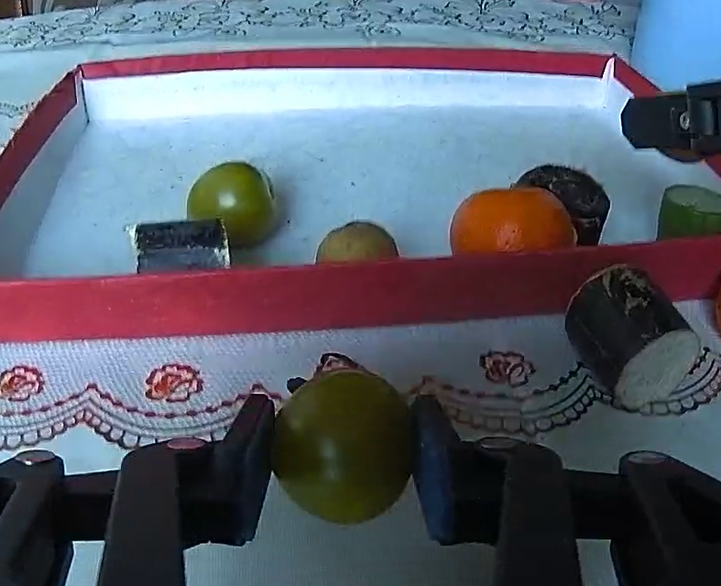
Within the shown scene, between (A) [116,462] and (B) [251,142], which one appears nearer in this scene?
(A) [116,462]

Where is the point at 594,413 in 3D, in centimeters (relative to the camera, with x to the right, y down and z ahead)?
(7.3, 3.8, 20.3)

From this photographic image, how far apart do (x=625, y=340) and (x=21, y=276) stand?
0.712 feet

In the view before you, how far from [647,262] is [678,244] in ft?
0.04

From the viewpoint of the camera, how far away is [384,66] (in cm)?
36.3

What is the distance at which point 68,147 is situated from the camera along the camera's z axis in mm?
320

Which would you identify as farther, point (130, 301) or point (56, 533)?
point (130, 301)

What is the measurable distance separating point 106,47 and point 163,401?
14.23 inches

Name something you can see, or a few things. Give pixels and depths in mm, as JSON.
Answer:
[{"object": "round green fruit", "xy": [342, 467], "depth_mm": 134}, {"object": "green chunk", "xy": [697, 213], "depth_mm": 245}, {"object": "red tray", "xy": [202, 302], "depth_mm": 209}, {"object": "small yellow fruit", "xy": [358, 243], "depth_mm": 226}]

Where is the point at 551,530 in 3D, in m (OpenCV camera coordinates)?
(0.023, 0.029, 0.078)

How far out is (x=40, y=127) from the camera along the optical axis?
0.957ft

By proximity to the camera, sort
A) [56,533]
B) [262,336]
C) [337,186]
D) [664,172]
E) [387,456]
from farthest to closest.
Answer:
[664,172]
[337,186]
[262,336]
[387,456]
[56,533]

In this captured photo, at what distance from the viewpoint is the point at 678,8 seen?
41.2cm

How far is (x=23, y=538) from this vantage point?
7.2cm

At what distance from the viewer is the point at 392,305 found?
22.2 cm

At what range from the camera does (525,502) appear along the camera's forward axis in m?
0.09

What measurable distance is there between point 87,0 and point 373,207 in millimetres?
802

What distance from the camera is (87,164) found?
12.36 inches
